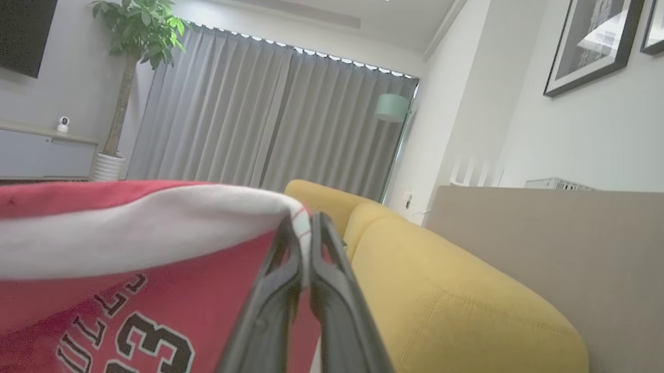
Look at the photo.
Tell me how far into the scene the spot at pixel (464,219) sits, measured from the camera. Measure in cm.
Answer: about 132.4 cm
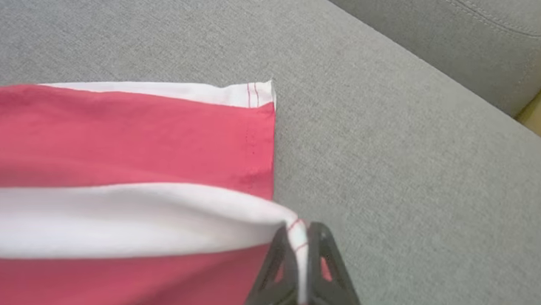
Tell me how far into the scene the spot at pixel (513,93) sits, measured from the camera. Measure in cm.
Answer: about 40.5 cm
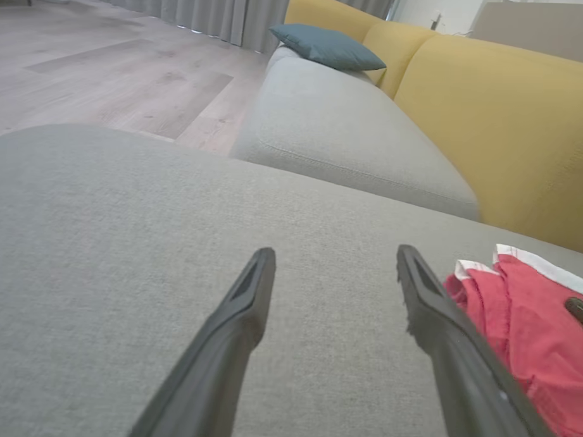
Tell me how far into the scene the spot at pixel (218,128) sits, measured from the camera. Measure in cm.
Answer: about 143.7 cm
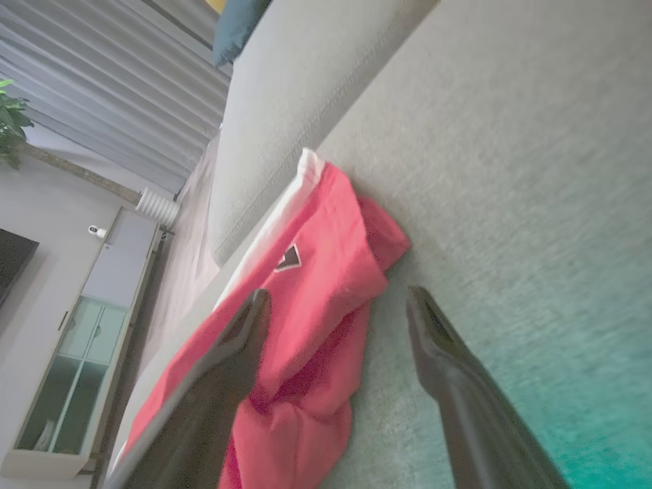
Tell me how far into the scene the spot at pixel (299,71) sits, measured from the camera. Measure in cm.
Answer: about 53.8 cm
